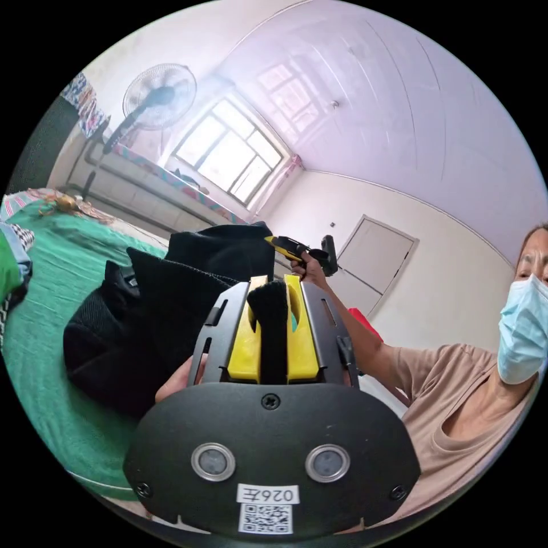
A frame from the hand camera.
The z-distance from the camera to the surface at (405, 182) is 2.057 meters.
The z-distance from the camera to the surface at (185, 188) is 1.109 meters.
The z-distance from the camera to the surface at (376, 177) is 2.495 meters.
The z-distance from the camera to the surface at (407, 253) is 2.007 meters.
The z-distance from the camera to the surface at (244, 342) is 0.075 meters.
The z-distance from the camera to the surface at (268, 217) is 3.947 meters.
